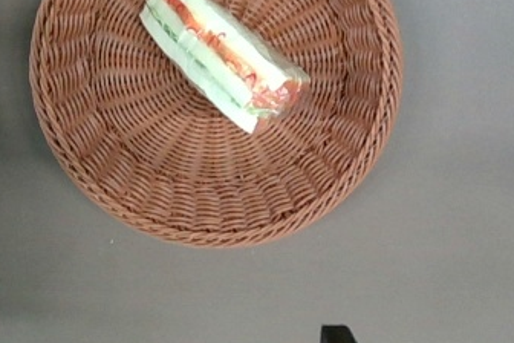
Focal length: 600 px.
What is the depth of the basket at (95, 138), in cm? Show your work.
Actual span ≈ 29.3 cm
Opposite edges: (29, 65), (401, 65)
Apparent span = 401 - 29 = 372 px
Distance = focal length · actual span / apparent span = 600 · 29.3 / 372 = 47.3 cm
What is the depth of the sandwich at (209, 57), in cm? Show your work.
Actual span ≈ 5.4 cm
Opposite edges: (191, 82), (237, 23)
Apparent span = √((237 - 191)² + (82 - 23)²) = 75 px
Distance = focal length · actual span / apparent span = 600 · 5.4 / 75 = 43.2 cm
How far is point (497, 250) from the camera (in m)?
0.569
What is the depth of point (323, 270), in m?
0.575
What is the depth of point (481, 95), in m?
0.529
